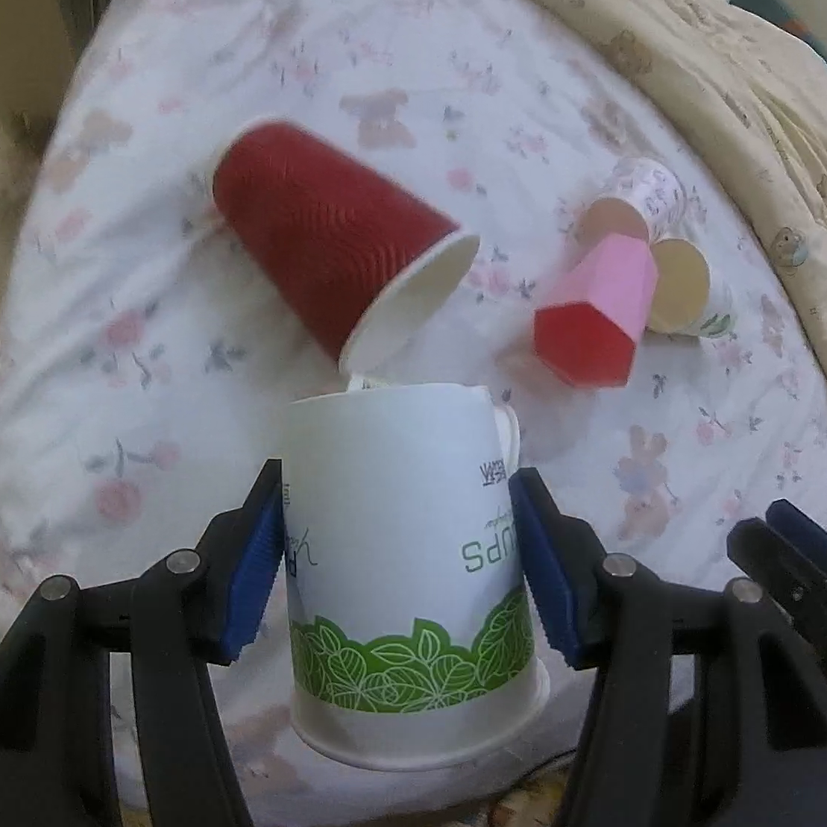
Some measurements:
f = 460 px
Q: where is the red cup seen at <353, 251> relative to the white paper cup seen at <412, 635> in camera left/right, up/down, forward/back terms? [millimeters] No need to be exact. Positive means right and down and forward.
A: [-20, -94, 98]
Q: Given a 100 mm finger opening, is the red cup seen at <353, 251> narrow enough?
A: Yes.
